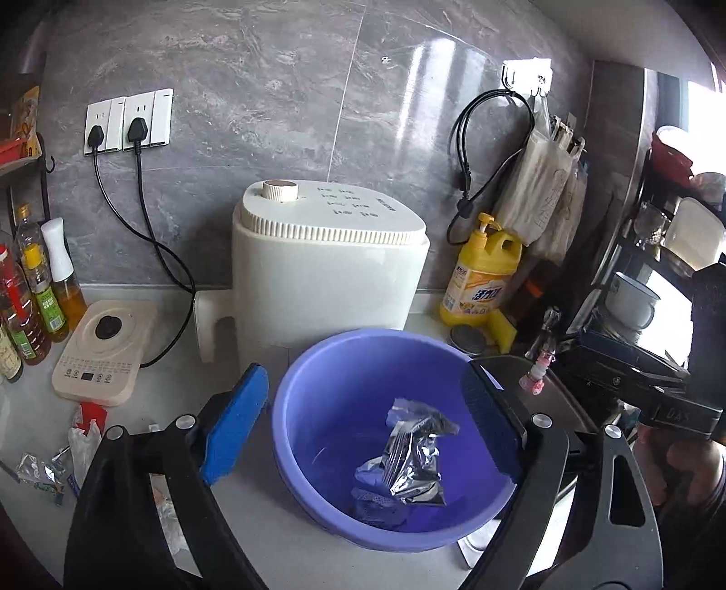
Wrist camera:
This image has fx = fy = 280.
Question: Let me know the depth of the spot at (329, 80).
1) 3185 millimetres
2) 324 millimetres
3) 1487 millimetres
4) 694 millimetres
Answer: 2

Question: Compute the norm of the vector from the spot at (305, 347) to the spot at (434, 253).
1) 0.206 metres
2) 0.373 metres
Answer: 2

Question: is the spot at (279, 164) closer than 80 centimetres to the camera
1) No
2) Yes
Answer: 2

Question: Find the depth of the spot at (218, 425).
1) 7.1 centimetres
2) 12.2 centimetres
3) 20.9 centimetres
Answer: 1

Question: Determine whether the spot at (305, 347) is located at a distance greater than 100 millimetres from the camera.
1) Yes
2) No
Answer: 1

